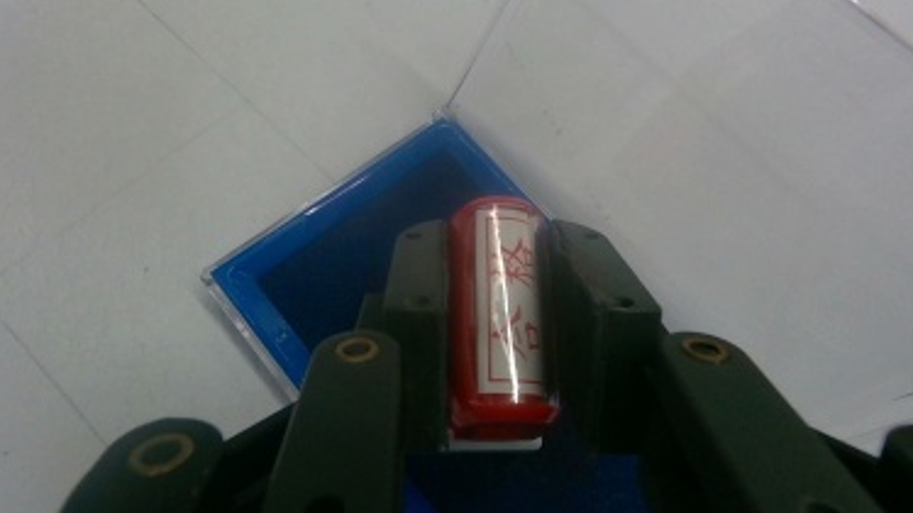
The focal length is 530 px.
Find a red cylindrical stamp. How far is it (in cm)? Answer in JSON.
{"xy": [504, 411], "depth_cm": 8.5}
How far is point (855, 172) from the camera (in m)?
0.201
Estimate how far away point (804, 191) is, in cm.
19.4
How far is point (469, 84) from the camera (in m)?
0.191
